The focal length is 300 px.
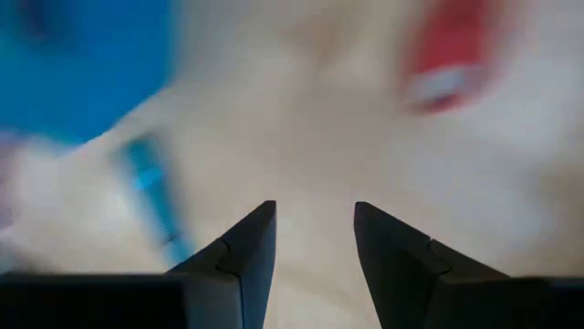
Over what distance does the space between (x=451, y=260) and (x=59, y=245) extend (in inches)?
14.08

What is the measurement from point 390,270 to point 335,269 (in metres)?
0.145

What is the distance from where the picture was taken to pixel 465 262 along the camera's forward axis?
0.063m

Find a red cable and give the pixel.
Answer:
[445,55]

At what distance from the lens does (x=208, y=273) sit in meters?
0.058

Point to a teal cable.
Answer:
[153, 197]

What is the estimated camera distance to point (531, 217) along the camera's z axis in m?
0.159

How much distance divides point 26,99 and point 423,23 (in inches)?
7.94

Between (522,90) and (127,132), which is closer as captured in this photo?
(522,90)

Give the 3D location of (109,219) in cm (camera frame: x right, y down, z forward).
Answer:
(-15.7, 4.8, 25.6)

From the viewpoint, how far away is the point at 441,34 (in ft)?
0.404

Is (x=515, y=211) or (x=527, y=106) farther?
(x=515, y=211)

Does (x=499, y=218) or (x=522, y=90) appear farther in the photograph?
(x=499, y=218)

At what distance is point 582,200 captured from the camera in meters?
0.149

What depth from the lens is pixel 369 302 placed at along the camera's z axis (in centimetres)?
22.2

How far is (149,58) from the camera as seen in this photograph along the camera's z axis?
17.3 cm

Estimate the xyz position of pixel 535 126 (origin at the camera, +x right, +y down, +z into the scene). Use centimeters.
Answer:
(11.6, -1.8, 13.9)

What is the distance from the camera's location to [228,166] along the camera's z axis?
197 millimetres

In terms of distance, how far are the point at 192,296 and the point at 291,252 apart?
0.620 feet
